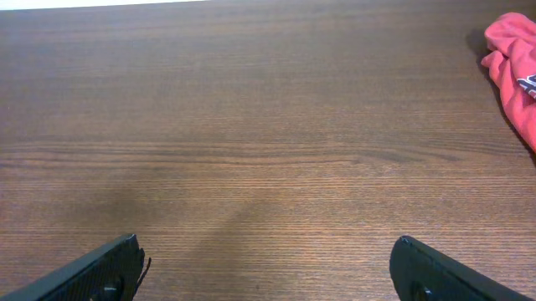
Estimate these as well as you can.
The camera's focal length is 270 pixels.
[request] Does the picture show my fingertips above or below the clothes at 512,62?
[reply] below
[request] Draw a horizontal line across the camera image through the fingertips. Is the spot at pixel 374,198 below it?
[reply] no
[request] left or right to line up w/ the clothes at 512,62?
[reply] right
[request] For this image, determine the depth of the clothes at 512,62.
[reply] about 332 millimeters
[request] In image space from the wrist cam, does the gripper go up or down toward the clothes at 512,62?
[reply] up
